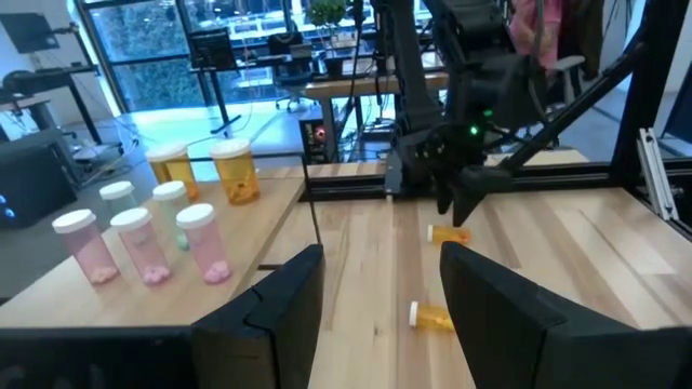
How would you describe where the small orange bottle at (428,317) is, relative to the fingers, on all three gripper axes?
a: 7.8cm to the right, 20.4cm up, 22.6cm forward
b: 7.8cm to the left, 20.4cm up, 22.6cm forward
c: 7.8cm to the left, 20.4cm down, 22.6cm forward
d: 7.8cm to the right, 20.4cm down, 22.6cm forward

d

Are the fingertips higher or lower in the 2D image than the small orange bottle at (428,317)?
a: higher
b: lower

a

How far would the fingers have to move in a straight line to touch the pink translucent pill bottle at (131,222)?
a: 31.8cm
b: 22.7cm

b

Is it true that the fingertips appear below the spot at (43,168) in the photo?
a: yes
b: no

a

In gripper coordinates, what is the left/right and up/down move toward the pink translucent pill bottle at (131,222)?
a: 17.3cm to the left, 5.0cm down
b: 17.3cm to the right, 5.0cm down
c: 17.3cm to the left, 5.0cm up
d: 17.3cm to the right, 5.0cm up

a

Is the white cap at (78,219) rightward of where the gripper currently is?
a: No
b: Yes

a

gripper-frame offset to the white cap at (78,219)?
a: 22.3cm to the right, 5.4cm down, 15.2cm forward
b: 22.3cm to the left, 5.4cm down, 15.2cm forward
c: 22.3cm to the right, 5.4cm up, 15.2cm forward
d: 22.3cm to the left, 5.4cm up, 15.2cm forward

b

